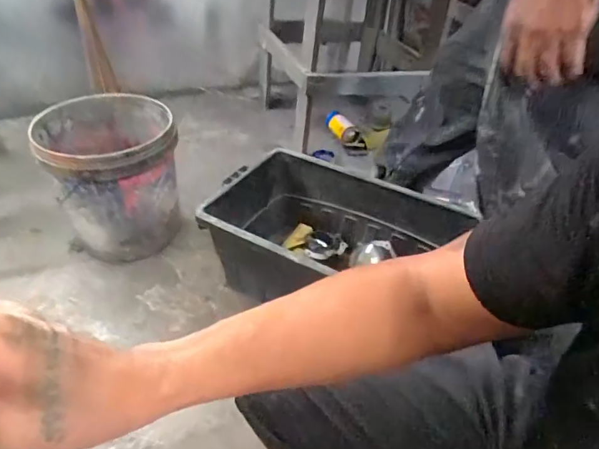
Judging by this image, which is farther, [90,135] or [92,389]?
[90,135]

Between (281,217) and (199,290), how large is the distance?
257mm

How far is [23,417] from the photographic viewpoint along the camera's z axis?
226 mm

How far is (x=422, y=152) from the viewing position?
3.099 feet

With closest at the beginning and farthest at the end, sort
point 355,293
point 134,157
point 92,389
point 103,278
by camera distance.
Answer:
point 92,389 < point 355,293 < point 134,157 < point 103,278

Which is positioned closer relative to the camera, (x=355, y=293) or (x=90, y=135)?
(x=355, y=293)

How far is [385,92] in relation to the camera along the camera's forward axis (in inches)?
53.40

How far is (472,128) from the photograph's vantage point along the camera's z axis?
0.855 metres

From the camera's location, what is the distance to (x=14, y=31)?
4.937 feet

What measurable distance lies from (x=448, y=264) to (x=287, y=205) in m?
0.745

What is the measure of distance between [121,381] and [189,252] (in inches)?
34.83

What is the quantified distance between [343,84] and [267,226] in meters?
0.480

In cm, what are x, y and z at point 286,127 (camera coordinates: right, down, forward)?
(-4.8, -35.1, 161.7)

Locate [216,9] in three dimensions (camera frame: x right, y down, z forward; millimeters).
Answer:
(-338, -874, 1814)

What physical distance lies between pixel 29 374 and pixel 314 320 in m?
0.180

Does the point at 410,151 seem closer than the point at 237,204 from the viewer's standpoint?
Yes

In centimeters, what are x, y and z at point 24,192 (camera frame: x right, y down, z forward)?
(-88.5, -10.2, 144.4)

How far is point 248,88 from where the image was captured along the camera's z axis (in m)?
1.571

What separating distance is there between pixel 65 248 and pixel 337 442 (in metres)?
0.925

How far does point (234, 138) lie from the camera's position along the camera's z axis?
1.575m

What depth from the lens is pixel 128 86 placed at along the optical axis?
166.3cm

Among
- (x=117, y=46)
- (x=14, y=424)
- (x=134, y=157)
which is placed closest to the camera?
(x=14, y=424)

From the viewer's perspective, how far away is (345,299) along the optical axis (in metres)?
0.342
